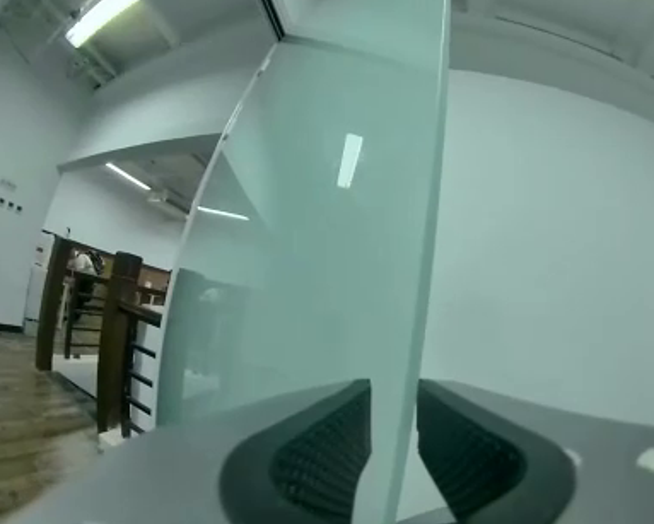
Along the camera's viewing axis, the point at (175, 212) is 132.6 inches out.
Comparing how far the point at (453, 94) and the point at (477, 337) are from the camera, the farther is the point at (453, 94).
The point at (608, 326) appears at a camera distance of 17.9 inches.
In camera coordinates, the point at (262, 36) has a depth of 62.7 inches.
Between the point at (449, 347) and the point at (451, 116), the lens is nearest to the point at (449, 347).
